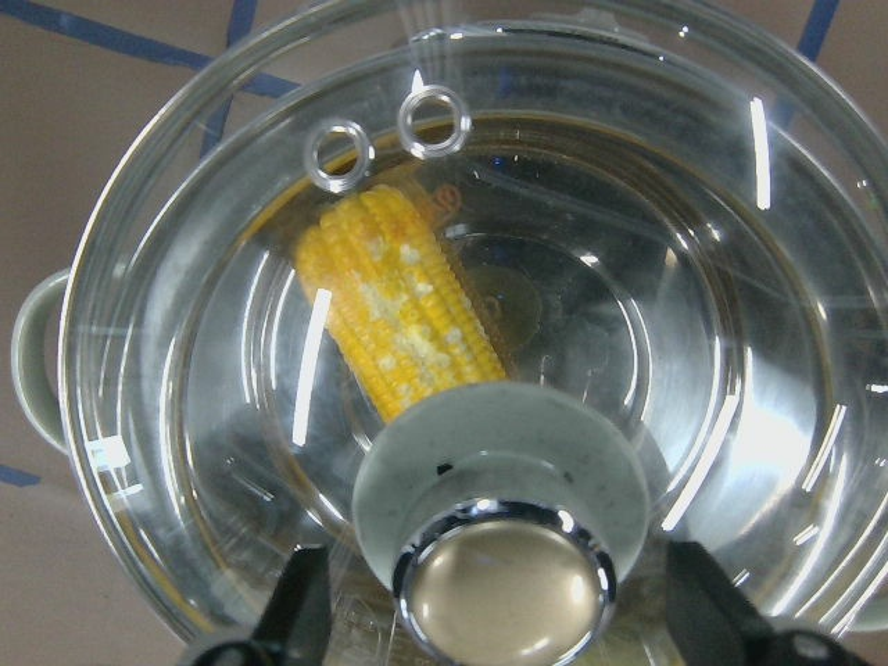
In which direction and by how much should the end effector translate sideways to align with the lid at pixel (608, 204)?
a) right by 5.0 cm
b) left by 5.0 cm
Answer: a
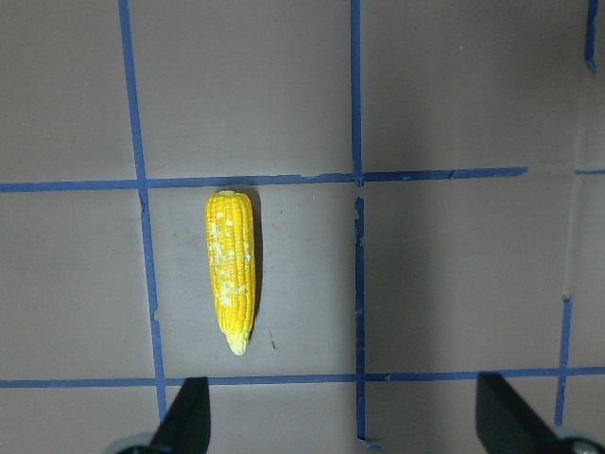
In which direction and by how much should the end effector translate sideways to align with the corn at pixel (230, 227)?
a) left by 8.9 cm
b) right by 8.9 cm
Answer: a
